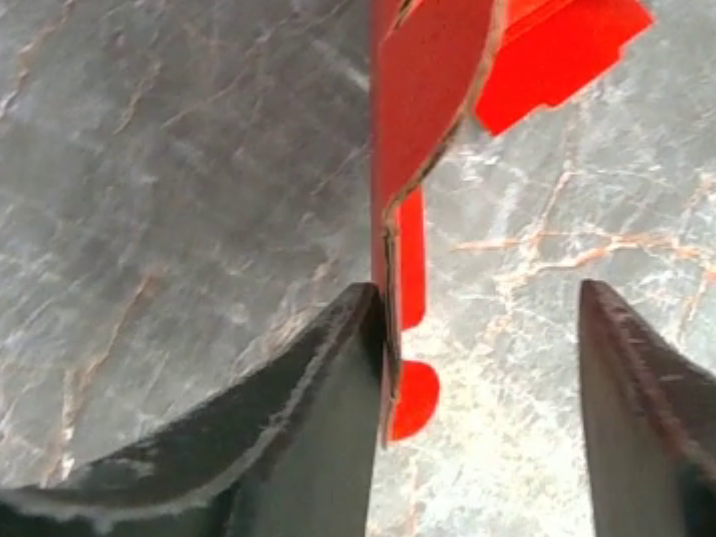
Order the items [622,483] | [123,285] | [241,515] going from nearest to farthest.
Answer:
1. [241,515]
2. [622,483]
3. [123,285]

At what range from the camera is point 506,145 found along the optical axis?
26.2 centimetres

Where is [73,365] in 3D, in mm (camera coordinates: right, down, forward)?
(-67, 23, 224)

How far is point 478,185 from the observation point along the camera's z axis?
0.849ft

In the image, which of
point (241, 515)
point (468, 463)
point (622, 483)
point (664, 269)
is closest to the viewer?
point (241, 515)

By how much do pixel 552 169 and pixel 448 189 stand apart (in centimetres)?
3.7

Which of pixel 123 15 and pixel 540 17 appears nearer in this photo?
pixel 123 15

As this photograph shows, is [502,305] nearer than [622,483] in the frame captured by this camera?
No

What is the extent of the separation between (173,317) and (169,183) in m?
0.034

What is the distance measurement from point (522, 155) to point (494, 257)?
0.033 m

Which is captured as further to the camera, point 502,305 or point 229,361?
point 502,305

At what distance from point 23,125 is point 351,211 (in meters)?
0.085

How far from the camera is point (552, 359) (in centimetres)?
26.6

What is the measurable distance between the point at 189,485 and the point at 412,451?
0.592 feet

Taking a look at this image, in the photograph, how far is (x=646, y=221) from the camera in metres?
0.278

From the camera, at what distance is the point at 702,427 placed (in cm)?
8.3

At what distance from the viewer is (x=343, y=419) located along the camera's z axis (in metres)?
0.107

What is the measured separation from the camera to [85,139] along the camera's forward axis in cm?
22.5

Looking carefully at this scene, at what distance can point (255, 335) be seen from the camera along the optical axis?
0.237 m

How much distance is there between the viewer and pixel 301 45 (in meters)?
0.242

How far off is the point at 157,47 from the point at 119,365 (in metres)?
0.081

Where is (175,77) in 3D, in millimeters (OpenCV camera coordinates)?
(-47, -50, 232)

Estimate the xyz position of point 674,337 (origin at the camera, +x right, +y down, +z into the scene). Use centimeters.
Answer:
(10.6, 2.3, 28.1)
